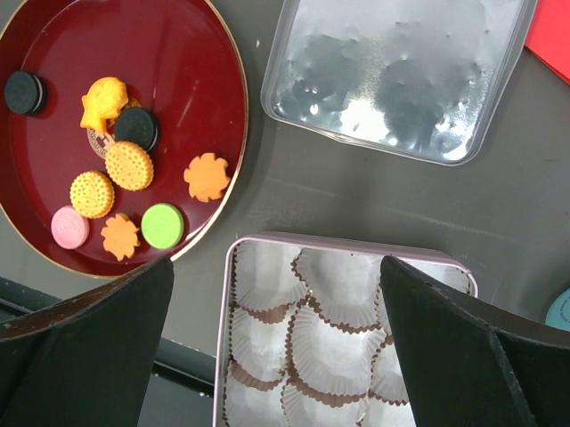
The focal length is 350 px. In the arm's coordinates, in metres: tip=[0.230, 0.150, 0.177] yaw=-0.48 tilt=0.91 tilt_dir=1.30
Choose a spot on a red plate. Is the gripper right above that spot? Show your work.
Red plate: at (171, 48)
Where the gripper would land: (315, 245)
Gap right in the picture ≈ -0.148 m
Gap up in the picture ≈ 0.183 m
Picture right, in the arm's axes = (cos(yaw), sin(yaw)) = (cos(-0.48), sin(-0.48)) = (0.887, -0.462)
Picture up, in the arm's axes = (-sin(yaw), cos(yaw)) = (0.462, 0.887)
Move = gap right × picture right + gap up × picture up = -0.148 × (0.887, -0.462) + 0.183 × (0.462, 0.887) = (-0.047, 0.231) m
Target = tip + move = (0.230, 0.150) + (-0.047, 0.231) = (0.183, 0.381) m
Length of the move = √((-0.047)² + 0.231²) = 0.236 m
Lined up (within 0.02 m)? 0.236 ≥ 0.02, so no
